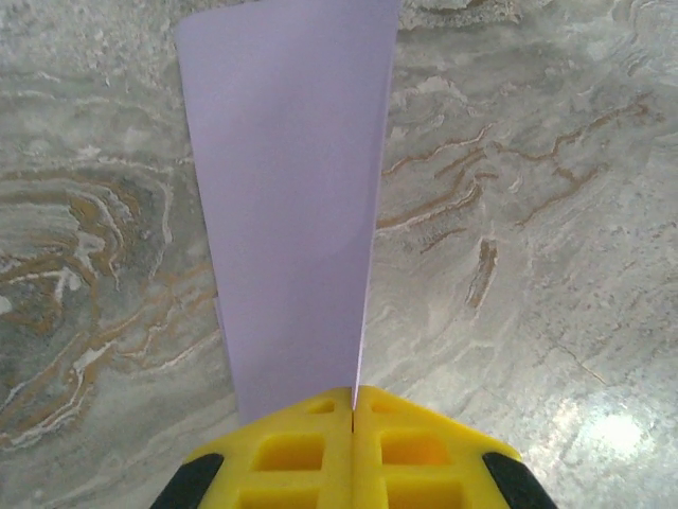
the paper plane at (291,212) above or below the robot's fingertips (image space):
above
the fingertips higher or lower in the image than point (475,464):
higher
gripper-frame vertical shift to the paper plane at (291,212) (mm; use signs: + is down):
-27
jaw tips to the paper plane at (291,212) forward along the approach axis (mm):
55
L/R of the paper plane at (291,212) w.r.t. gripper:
left
